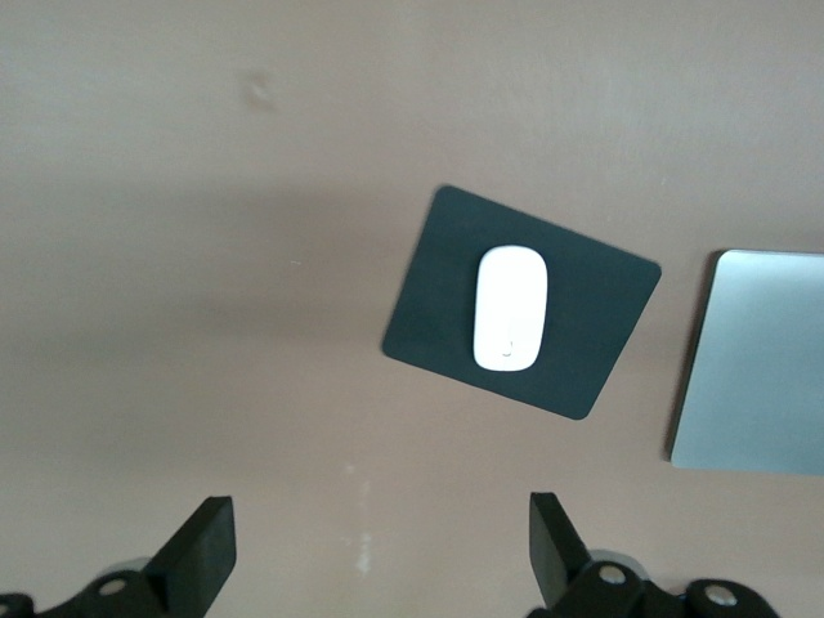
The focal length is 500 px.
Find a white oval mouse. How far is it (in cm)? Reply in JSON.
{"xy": [510, 299], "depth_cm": 41.8}
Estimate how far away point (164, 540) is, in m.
0.538
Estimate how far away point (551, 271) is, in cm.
43.2
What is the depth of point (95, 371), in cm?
47.6
